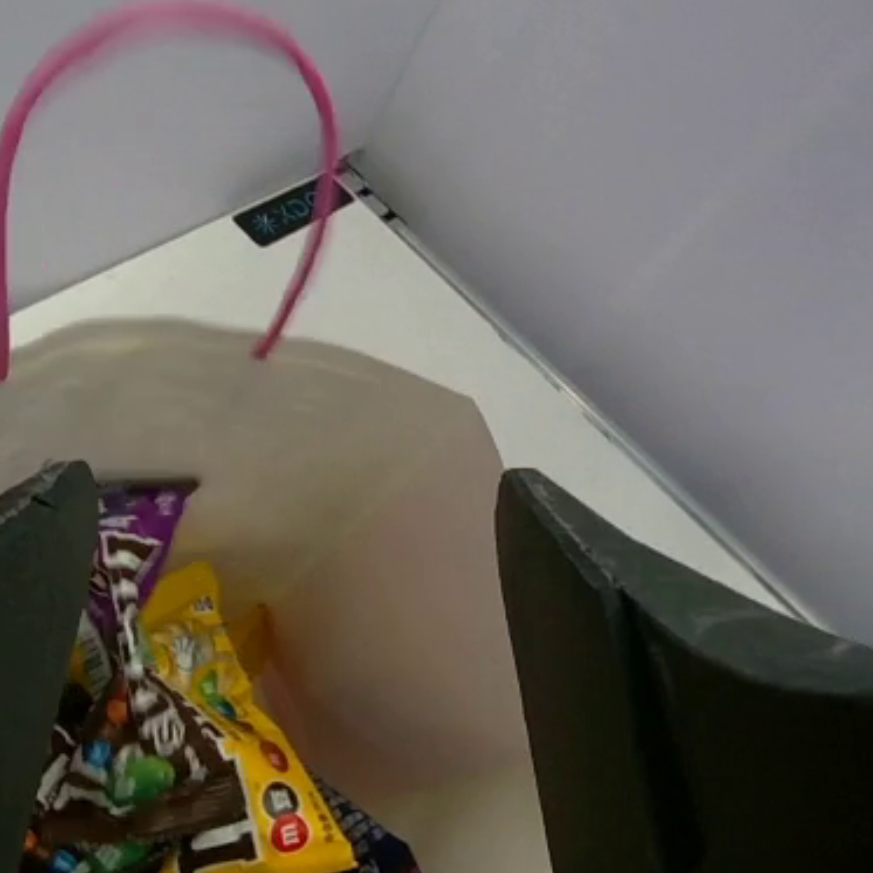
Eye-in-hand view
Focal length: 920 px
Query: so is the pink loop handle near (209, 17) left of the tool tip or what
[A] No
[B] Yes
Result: B
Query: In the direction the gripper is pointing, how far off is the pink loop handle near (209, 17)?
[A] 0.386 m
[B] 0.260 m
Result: A
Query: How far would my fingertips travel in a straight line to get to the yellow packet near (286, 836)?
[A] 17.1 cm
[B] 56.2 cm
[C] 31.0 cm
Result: A
